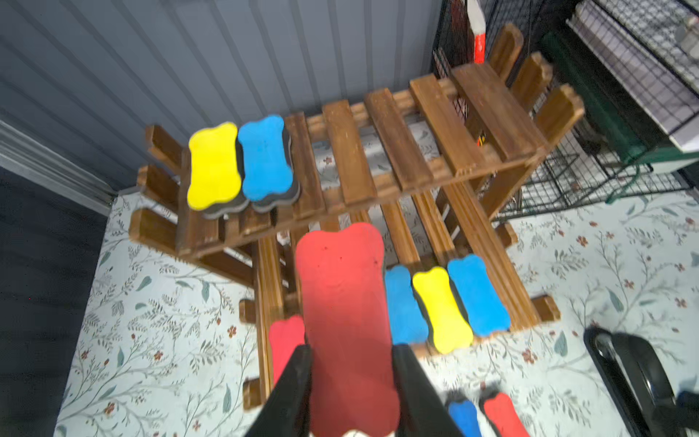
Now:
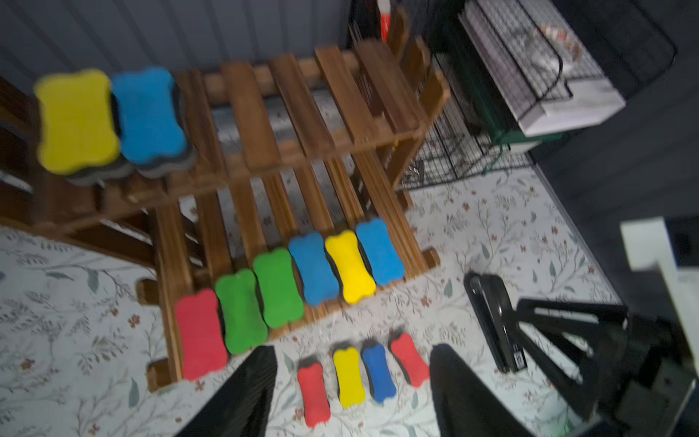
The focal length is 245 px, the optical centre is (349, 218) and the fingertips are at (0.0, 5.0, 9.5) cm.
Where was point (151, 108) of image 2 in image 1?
[267, 151]
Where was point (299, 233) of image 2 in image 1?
[384, 266]
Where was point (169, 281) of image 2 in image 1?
[264, 303]
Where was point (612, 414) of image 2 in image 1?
out of view
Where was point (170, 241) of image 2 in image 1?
[266, 264]
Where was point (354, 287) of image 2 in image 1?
[446, 333]
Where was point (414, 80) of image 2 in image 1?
[527, 101]
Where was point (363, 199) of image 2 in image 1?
[452, 230]
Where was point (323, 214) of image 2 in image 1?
[408, 246]
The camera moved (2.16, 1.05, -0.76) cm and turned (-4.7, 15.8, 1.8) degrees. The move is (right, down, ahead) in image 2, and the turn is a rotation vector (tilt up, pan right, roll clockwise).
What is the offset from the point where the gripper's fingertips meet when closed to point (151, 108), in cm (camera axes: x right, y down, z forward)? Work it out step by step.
Match in image 1: (267, 151)
Lens distortion: small
With the camera's turn undone = (267, 151) rotated by (4.7, -15.8, -1.8) degrees = (175, 121)
Parallax in x = 175 - 151 = 24 px
Pixels from centre = 175 - 349 = -174 px
Depth = (focal length * move right - pixels from centre * move ahead) / parallax = (245 * 2.16 - (-174) * (-0.76)) / 24 = (529.2 - 132.24) / 24 = 396.96 / 24 = 16.5 cm
Right of the camera ~ -13.3 cm
Down from the camera ~ -7.0 cm
From the fingertips = (right, down, depth) - fingertips = (-13.3, -7.0, 16.5) - (0.0, 5.0, 9.5) = (-13.3, -12.0, 7.0) cm
Would the fingertips close on that exact spot? no
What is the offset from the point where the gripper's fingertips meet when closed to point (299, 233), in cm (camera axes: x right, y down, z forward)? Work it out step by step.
Match in image 1: (384, 266)
Lens distortion: small
With the camera's turn undone = (384, 266) rotated by (4.7, -15.8, -1.8) degrees = (317, 245)
Parallax in x = 317 - 299 = 18 px
Pixels from centre = 317 - 349 = -32 px
Depth = (focal length * move right - pixels from centre * move ahead) / parallax = (245 * 2.16 - (-32) * (-0.76)) / 18 = (529.2 - 24.32) / 18 = 504.88 / 18 = 28.0 cm
Right of the camera = (x - centre x) * depth / focal length = (299 - 349) * 28.0 / 245 = -5.7 cm
Down from the camera = (y - centre y) * depth / focal length = (233 - 218) * 28.0 / 245 = 1.7 cm
From the fingertips = (right, down, depth) - fingertips = (-5.7, 1.7, 28.0) - (0.0, 5.0, 9.5) = (-5.7, -3.3, 18.5) cm
Would the fingertips close on that exact spot? no
